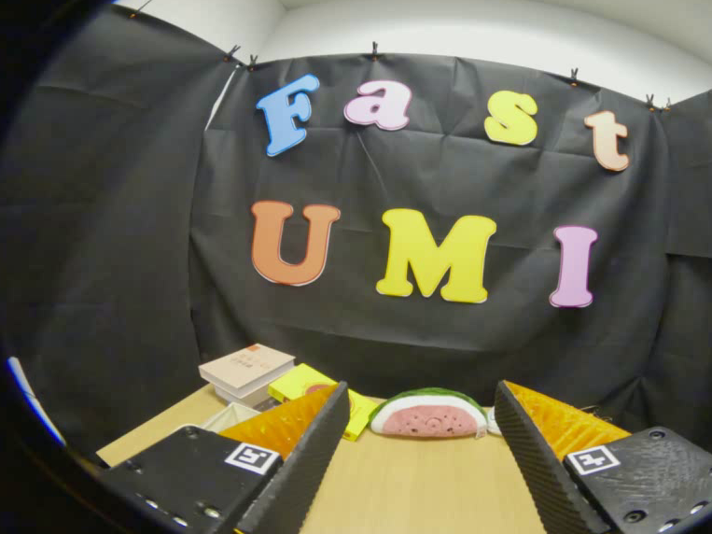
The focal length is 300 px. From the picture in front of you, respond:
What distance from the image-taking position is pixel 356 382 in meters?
0.96

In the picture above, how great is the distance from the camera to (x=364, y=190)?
949 millimetres

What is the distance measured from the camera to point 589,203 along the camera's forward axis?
0.74 metres

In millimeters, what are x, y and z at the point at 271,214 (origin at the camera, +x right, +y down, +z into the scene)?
(-312, -208, 1037)

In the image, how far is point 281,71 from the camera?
101.8cm

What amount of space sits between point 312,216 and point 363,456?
82.5 centimetres

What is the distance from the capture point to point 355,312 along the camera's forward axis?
0.96 metres

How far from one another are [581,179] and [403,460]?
108.6cm

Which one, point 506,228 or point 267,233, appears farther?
point 267,233

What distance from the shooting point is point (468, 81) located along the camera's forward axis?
0.83m

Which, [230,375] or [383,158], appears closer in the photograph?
[230,375]

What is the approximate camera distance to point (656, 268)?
66.3 cm

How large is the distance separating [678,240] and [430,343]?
1012 mm

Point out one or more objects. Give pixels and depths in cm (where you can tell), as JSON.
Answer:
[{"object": "watermelon-slice toy", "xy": [428, 414], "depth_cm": 60.1}, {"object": "wooden table", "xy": [415, 502]}, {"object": "yellow box", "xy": [303, 381], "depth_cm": 75.6}]

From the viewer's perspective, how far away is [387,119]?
919 mm

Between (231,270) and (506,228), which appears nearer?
(506,228)

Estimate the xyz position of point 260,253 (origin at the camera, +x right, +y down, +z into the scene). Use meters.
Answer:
(-0.347, -0.052, 1.046)

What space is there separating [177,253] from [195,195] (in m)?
0.27
